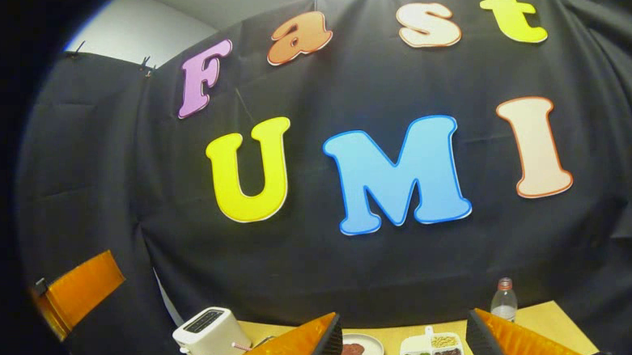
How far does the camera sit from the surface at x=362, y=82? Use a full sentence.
Measured from the camera, the surface at x=362, y=82 is 68.6 cm away.
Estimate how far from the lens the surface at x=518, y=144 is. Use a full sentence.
The surface at x=518, y=144 has a depth from the camera of 51.1 cm.
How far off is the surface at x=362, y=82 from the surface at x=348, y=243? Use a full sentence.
The vector from the surface at x=348, y=243 to the surface at x=362, y=82 has a length of 50.2 cm.
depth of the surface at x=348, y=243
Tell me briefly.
The surface at x=348, y=243 sits 66.3 cm from the camera.
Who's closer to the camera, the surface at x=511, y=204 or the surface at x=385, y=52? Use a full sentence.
Comparing the surface at x=511, y=204 with the surface at x=385, y=52, the nearer to the camera is the surface at x=511, y=204.
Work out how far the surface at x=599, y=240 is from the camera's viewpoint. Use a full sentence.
From the lens, the surface at x=599, y=240 is about 36.5 cm away.
